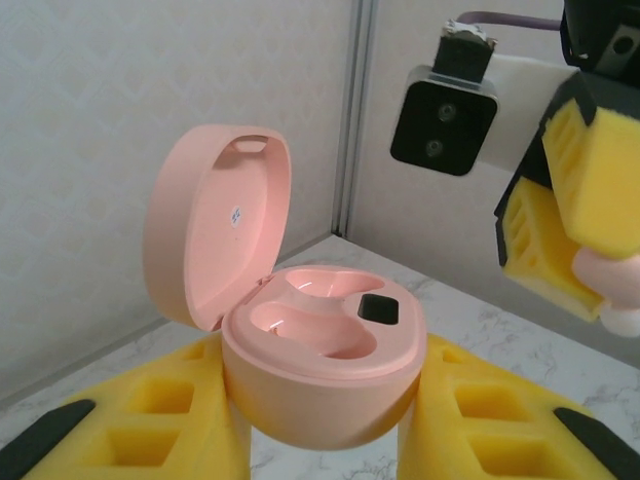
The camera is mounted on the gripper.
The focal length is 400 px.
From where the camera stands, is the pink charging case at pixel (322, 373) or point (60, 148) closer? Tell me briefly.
Going with the pink charging case at pixel (322, 373).
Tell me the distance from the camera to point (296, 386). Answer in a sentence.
The camera is 0.062 m from point (296, 386).
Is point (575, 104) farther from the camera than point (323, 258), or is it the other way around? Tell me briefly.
Point (323, 258), I'd say.
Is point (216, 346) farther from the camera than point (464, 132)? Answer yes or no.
no
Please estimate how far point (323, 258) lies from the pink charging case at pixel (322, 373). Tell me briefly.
approx 0.716 m
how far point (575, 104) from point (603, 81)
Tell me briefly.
About 0.014 m.
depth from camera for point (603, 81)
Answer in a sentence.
It's 0.132 m away.
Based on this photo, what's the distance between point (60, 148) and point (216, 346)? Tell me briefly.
Roughly 0.434 m in a straight line.
